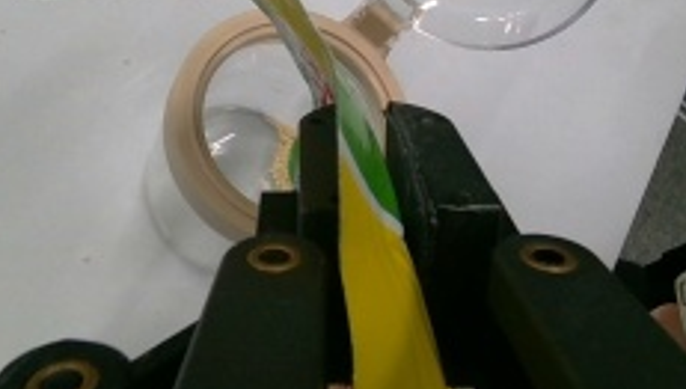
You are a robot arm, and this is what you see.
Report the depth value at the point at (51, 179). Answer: About 255 mm.
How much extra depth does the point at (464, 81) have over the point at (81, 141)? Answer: About 79 mm.
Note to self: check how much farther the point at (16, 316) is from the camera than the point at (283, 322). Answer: About 176 mm.
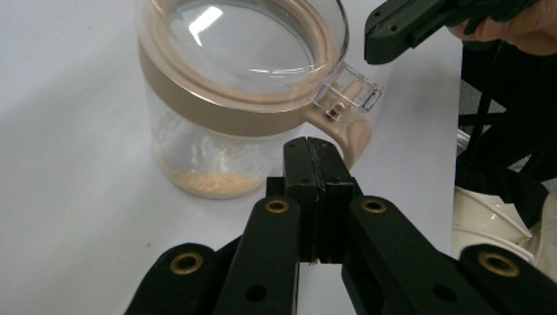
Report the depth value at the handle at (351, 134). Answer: About 105 mm.
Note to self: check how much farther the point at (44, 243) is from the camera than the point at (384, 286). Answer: About 81 mm.
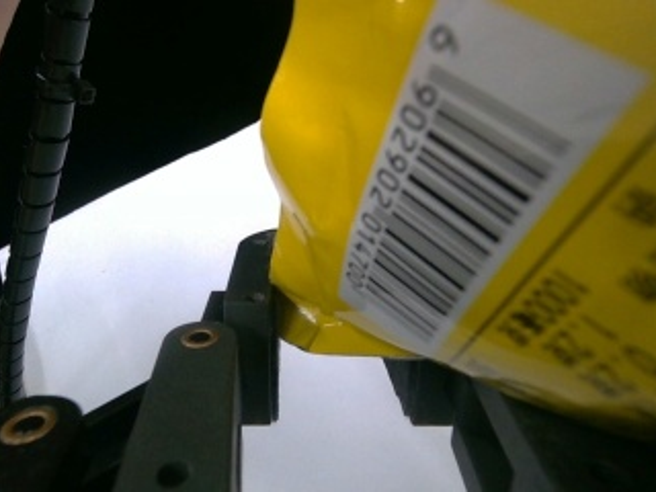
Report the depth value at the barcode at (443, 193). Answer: About 52 mm.
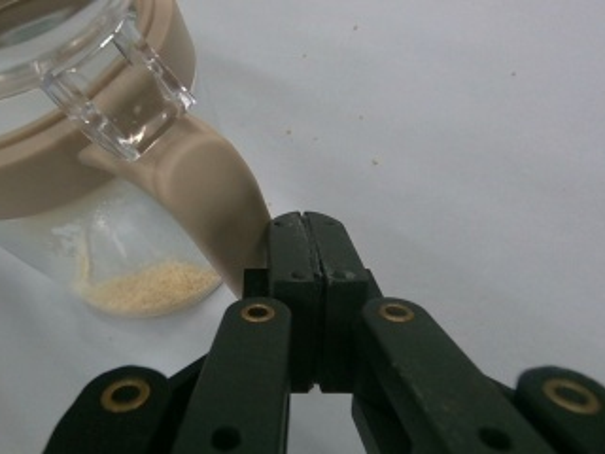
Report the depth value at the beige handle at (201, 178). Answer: About 70 mm.
